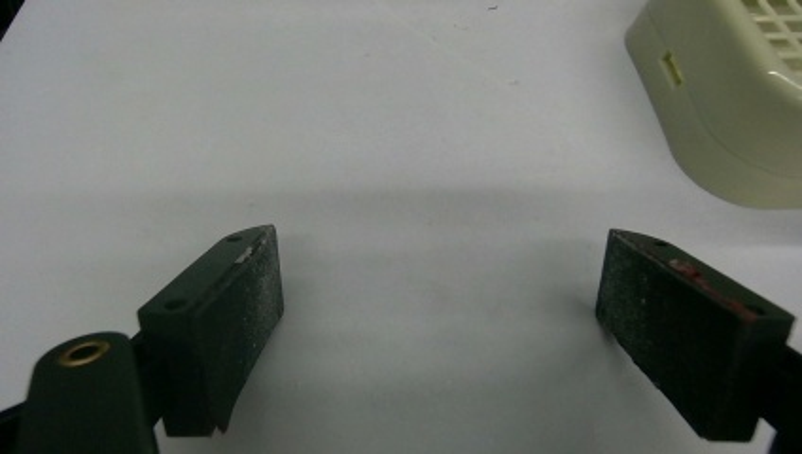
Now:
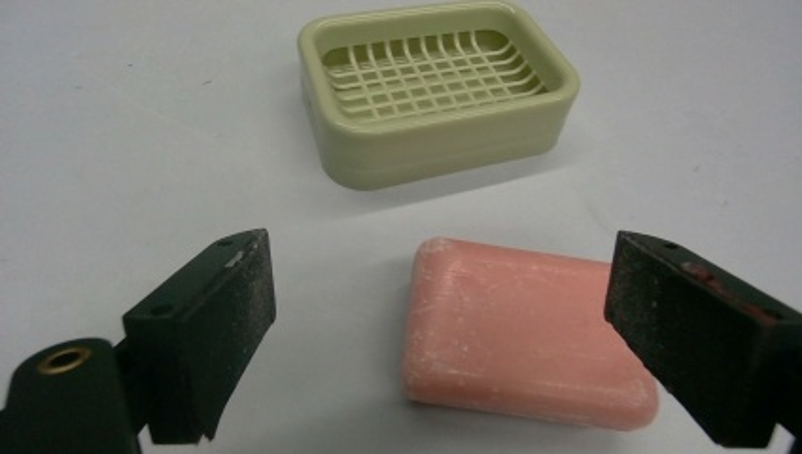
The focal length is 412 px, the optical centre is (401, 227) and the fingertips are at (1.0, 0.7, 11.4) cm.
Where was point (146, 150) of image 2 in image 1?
[421, 87]
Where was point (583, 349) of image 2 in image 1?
out of view
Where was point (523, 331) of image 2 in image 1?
out of view
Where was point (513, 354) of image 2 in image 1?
out of view
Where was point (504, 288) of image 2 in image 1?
out of view
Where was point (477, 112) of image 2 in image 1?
out of view
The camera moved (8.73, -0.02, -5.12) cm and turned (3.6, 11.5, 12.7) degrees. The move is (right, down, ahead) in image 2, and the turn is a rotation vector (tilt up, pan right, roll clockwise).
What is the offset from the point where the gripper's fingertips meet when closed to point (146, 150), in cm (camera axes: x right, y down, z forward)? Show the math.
Same point in image 1: (421, 87)
Lens distortion: small
With the camera's turn undone = (421, 87) rotated by (-3.6, -11.5, -12.7) degrees = (310, 121)
Disparity in x = 310 - 146 = 164 px
Pixels from centre = 310 - 401 = -91 px
Depth = (focal length * move right - pixels from centre * move ahead) / disparity = (412 * 8.73 - (-91) * (-5.12)) / 164 = (3596.76 - 465.92) / 164 = 3130.84 / 164 = 19.1 cm
Right of the camera = (x - centre x) * depth / focal length = (146 - 401) * 19.1 / 412 = -11.8 cm
Down from the camera = (y - centre y) * depth / focal length = (150 - 227) * 19.1 / 412 = -3.6 cm
From the fingertips = (right, down, depth) - fingertips = (-11.8, -3.6, 19.1) - (1.0, 0.7, 11.4) = (-12.8, -4.3, 7.7) cm
Between the fingers? no
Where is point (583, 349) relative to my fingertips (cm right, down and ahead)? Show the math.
Same point in image 1: out of view, so can't triangulate
Estimated depth: about 12.4 cm
Right of the camera = (x - centre x) * depth / focal length = (583 - 401) * 12.4 / 412 = 5.5 cm
Down from the camera = (y - centre y) * depth / focal length = (349 - 227) * 12.4 / 412 = 3.7 cm
From the fingertips = (right, down, depth) - fingertips = (5.5, 3.7, 12.4) - (1.0, 0.7, 11.4) = (4.5, 3.0, 1.0) cm
Between the fingers? no
